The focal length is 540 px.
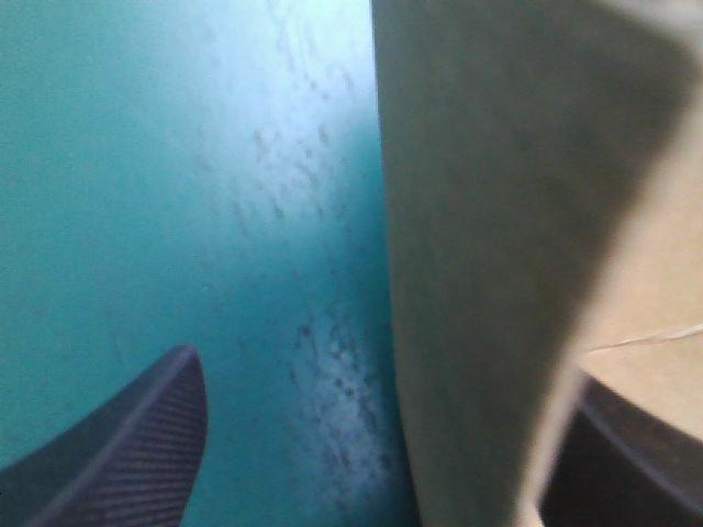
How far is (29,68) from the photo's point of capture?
218mm

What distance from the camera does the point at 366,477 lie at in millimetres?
233

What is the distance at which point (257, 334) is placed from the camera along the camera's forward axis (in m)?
0.228

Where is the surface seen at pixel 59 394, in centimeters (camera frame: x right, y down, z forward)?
(-11.8, 6.5, 22.6)

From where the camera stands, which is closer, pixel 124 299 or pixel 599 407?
pixel 599 407

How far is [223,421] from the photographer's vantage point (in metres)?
0.230

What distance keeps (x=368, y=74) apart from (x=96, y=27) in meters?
0.110

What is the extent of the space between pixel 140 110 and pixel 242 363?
112 mm

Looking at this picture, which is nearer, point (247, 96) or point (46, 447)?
point (46, 447)

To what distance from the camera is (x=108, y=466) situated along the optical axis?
0.075 meters

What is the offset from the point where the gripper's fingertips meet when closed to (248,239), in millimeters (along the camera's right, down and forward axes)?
(-43, -30, 106)

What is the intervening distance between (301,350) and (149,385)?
137 millimetres

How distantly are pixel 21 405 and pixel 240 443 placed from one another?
0.297 feet

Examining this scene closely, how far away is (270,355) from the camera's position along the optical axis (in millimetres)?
229

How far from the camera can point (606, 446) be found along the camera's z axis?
7.6 cm

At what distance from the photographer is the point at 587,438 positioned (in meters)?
0.083

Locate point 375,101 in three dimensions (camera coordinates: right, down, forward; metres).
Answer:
(0.011, -0.056, 0.224)

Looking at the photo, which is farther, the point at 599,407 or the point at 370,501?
the point at 370,501

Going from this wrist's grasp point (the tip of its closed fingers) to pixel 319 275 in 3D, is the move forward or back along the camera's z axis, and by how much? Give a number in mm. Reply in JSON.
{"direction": "forward", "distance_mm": 108}

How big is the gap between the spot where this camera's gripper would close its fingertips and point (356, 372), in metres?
0.114

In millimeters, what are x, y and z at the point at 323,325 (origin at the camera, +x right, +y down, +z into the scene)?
(-10, 38, 229)

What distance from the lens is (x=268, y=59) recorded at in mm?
222

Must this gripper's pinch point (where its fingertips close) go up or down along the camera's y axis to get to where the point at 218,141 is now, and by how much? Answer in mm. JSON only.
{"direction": "up", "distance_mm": 71}

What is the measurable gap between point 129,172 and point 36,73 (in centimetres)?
5.3

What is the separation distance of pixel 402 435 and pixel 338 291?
0.222 feet
